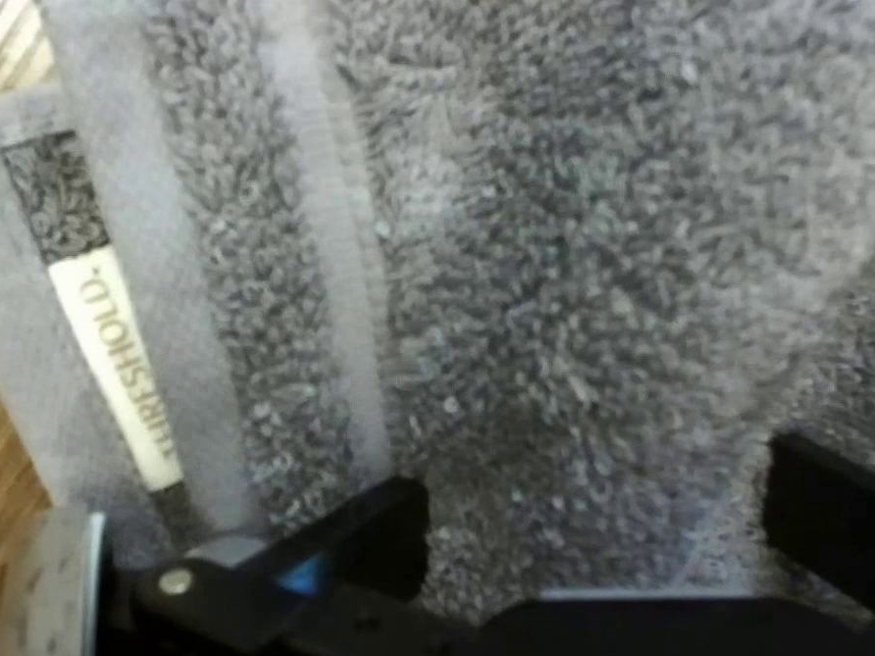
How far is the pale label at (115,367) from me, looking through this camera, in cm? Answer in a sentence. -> In this image, the depth of the pale label at (115,367) is roughly 11.6 centimetres.
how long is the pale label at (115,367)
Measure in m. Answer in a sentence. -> The physical length of the pale label at (115,367) comes to roughly 0.041 metres.
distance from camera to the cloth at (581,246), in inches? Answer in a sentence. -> The range from the camera to the cloth at (581,246) is 4.6 inches.
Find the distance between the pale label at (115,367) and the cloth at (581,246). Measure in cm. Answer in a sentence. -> distance from the pale label at (115,367) to the cloth at (581,246) is roughly 7.8 centimetres
